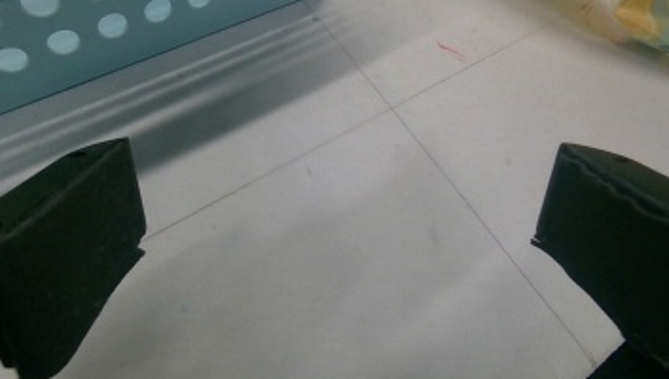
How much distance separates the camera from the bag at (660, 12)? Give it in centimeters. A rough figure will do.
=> 19 cm
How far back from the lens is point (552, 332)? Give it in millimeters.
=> 134 mm
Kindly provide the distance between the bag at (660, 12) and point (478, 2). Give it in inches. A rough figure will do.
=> 3 in
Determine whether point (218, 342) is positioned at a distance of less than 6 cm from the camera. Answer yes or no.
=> no
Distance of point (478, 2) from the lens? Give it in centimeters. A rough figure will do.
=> 19 cm
